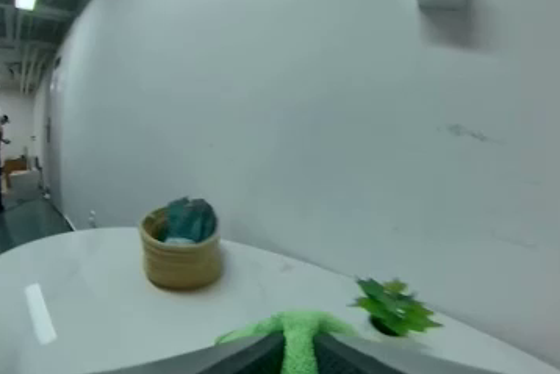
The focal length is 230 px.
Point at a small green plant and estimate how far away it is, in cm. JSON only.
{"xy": [390, 309], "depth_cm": 26.1}
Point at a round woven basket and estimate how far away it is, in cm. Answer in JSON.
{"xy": [183, 249], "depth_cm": 31.4}
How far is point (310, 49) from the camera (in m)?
0.431
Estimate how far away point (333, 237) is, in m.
0.476
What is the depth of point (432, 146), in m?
0.358
